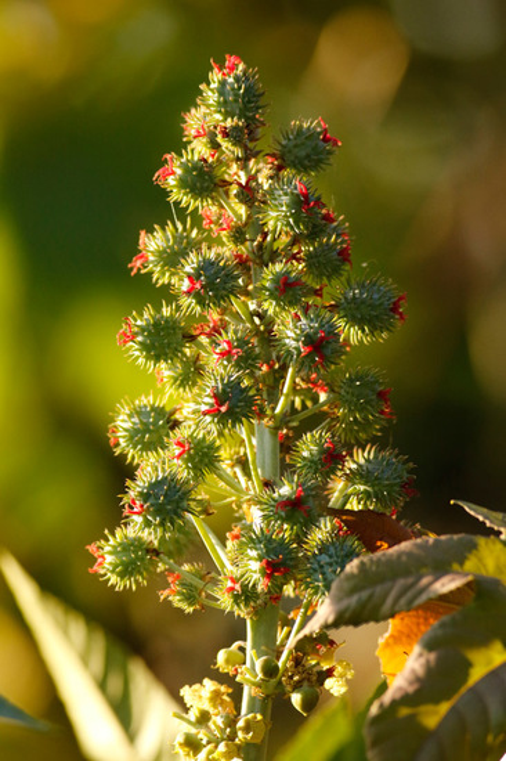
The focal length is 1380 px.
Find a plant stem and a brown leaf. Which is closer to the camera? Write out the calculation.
Plant stem: at (252, 455), depth ≈ 50.7 cm
Brown leaf: at (415, 628), depth ≈ 43.0 cm
Comparison: 43.0 < 50.7
Closer: brown leaf
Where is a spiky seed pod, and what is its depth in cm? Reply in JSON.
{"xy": [325, 558], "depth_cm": 45.0}
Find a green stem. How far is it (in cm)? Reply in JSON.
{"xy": [293, 635], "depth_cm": 47.5}
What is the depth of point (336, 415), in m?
0.51
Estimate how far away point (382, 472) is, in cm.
48.6
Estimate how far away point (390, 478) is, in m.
0.48
